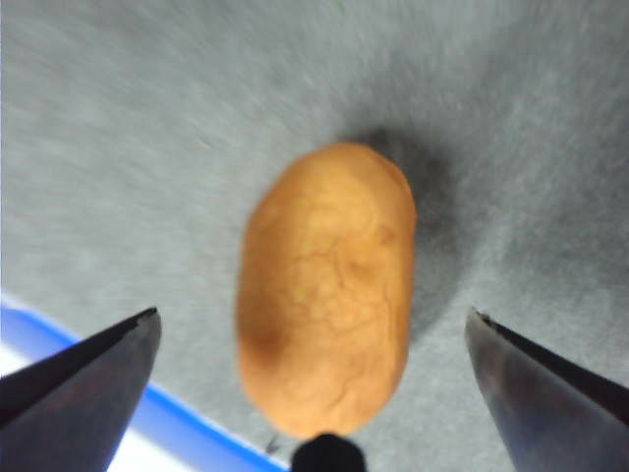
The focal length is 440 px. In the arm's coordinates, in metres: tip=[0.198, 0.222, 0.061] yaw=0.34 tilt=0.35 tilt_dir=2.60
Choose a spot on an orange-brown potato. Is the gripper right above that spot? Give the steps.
Orange-brown potato: at (328, 296)
Where the gripper would land: (325, 341)
Error right in the image ≈ 0.002 m
Error up in the image ≈ 0.013 m
Image right, in the arm's axes = (cos(yaw), sin(yaw)) = (cos(0.34), sin(0.34)) = (0.943, 0.333)
Image up, in the arm's axes = (-sin(yaw), cos(yaw)) = (-0.333, 0.943)
Move = error right · image right + error up · image up = 0.002 · (0.943, 0.333) + 0.013 · (-0.333, 0.943) = (-0.002, 0.013) m
New position = tip + move = (0.198, 0.222) + (-0.002, 0.013) = (0.196, 0.235) m
Length of the move = √((-0.002)² + 0.013²) = 0.013 m
Lined up (within 0.02 m)? 0.013 < 0.02, so yes
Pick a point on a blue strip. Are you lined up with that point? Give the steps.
Blue strip: at (196, 423)
Where the gripper would land: (325, 341)
Error right in the image ≈ -0.070 m
Error up in the image ≈ -0.064 m
Image right, in the arm's axes = (cos(yaw), sin(yaw)) = (cos(0.34), sin(0.34)) = (0.943, 0.333)
Image up, in the arm's axes = (-sin(yaw), cos(yaw)) = (-0.333, 0.943)
Move = error right · image right + error up · image up = -0.070 · (0.943, 0.333) + (-0.064) · (-0.333, 0.943) = (-0.045, -0.084) m
New position = tip + move = (0.198, 0.222) + (-0.045, -0.084) = (0.153, 0.138) m
Length of the move = √((-0.045)² + (-0.084)²) = 0.095 m
Lined up (within 0.02 m)? 0.095 ≥ 0.02, so no
